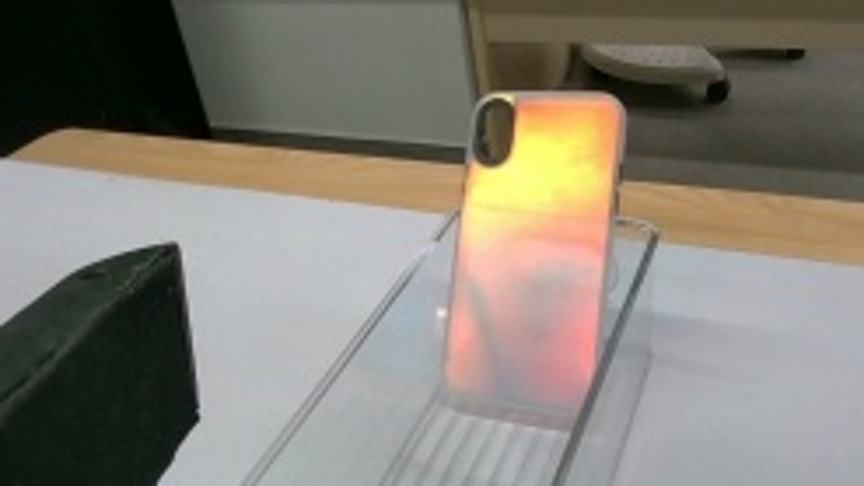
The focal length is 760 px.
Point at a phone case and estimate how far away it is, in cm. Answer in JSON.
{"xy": [540, 197], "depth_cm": 34.6}
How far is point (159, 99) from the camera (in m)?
1.684
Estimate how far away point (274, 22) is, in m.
1.749
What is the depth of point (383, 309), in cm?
31.3
